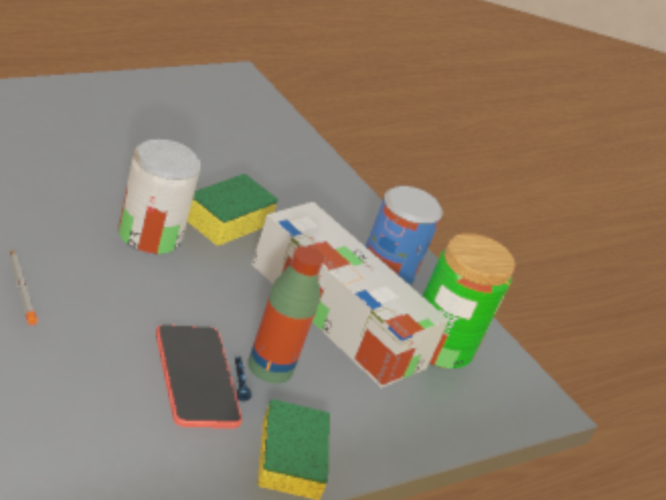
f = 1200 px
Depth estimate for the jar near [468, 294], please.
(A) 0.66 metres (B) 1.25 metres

B

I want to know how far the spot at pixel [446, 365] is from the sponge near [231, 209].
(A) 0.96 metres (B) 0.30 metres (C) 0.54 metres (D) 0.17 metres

B

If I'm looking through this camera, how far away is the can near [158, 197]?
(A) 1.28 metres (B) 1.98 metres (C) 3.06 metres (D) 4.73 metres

A

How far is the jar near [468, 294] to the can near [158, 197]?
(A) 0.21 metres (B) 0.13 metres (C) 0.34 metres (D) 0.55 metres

C

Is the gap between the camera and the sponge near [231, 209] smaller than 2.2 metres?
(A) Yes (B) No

A

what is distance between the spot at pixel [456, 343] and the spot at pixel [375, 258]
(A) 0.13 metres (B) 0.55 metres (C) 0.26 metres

A

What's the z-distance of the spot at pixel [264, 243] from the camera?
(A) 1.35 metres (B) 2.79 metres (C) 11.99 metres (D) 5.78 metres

A

